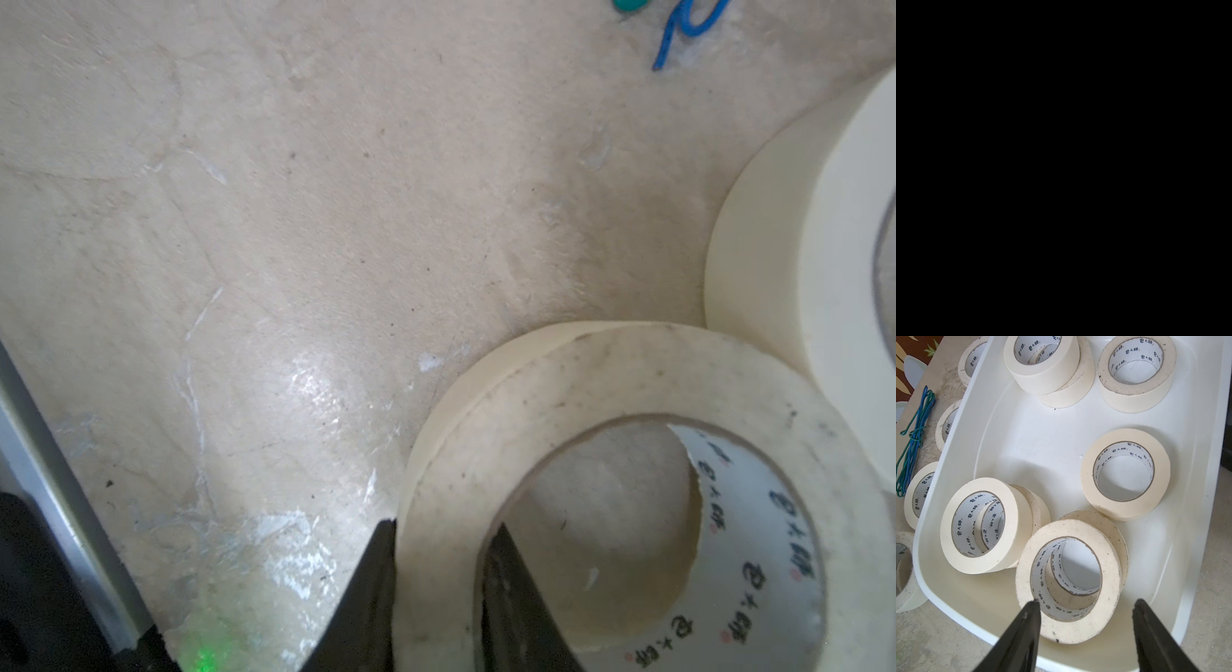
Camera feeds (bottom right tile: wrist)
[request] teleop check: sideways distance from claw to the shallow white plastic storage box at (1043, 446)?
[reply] left 7 cm
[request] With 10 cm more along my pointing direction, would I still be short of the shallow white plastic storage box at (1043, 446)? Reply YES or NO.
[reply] YES
